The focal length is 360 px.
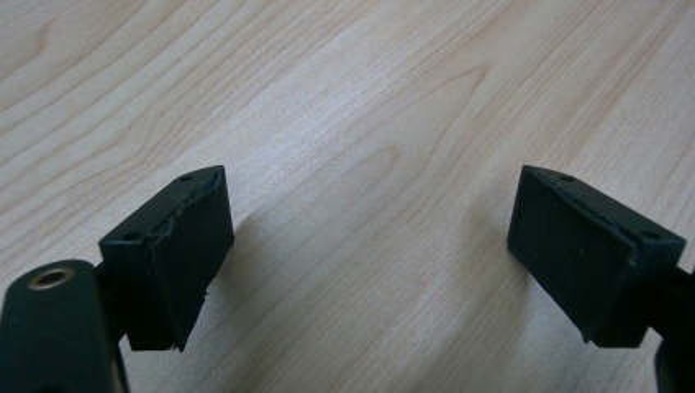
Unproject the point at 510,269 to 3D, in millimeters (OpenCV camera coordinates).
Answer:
(46, 20, 99)

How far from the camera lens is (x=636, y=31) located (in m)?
0.137

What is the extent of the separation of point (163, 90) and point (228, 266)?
0.069m

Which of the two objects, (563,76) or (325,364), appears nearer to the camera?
(325,364)

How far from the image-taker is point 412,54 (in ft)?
0.430

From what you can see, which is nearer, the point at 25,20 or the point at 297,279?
the point at 297,279

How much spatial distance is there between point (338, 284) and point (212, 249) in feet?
0.114

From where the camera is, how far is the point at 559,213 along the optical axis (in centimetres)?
7.2

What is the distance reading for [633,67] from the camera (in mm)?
130

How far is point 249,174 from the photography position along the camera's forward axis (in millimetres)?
111

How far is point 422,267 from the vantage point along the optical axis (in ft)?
0.327

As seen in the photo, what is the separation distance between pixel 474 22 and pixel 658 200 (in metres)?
0.088

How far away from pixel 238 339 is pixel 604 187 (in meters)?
0.117

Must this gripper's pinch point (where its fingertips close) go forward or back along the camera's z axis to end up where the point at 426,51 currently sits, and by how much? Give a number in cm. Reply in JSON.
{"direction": "forward", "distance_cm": 2.0}

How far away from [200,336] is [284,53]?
0.098 m

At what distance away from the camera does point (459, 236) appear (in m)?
0.103

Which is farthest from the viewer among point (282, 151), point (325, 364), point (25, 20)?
point (25, 20)

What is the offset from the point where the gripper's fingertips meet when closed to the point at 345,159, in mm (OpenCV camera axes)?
(-11, -14, 1)

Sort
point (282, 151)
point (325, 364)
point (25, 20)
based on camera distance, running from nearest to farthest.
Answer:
point (325, 364), point (282, 151), point (25, 20)

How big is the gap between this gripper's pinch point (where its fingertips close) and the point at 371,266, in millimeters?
21

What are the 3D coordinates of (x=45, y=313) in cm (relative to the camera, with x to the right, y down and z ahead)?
(-4.6, 1.8, 5.4)

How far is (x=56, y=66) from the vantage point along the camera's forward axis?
5.01 inches

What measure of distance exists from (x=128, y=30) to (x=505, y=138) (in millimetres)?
144

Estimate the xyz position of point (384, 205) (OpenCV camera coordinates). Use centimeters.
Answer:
(1.1, 0.3, 10.7)

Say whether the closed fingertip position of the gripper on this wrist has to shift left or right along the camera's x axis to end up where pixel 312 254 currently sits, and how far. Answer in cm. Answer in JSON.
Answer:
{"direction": "left", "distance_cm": 2.0}

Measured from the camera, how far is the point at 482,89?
0.125m
